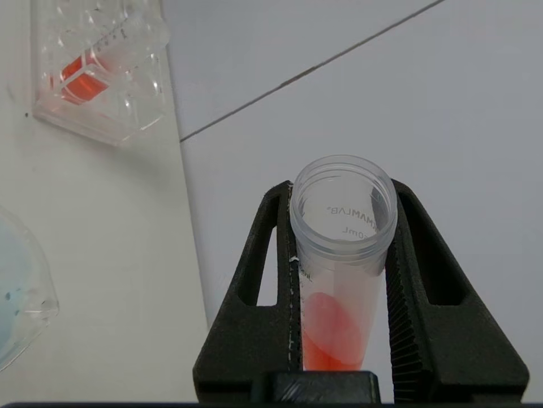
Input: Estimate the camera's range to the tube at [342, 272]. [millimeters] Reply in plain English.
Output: The distance from the camera to the tube at [342, 272] is 104 mm.
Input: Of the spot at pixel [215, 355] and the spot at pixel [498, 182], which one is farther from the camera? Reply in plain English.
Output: Between the spot at pixel [498, 182] and the spot at pixel [215, 355], the greater distance from the camera belongs to the spot at pixel [498, 182].
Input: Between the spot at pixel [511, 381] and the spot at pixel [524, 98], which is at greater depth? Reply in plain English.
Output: As for the spot at pixel [511, 381] and the spot at pixel [524, 98], the farther away is the spot at pixel [524, 98].
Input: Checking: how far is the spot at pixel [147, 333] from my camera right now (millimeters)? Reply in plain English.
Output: Relative to the camera, the spot at pixel [147, 333] sits at a depth of 335 mm.
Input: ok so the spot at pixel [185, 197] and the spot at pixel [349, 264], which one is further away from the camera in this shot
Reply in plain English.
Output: Between the spot at pixel [185, 197] and the spot at pixel [349, 264], the greater distance from the camera belongs to the spot at pixel [185, 197].
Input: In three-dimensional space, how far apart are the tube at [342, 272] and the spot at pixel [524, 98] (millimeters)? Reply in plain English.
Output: Going straight from the tube at [342, 272] to the spot at pixel [524, 98] covers 290 mm.
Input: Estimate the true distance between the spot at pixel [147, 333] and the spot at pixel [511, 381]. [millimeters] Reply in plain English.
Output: distance from the spot at pixel [147, 333] to the spot at pixel [511, 381] is roughly 324 mm
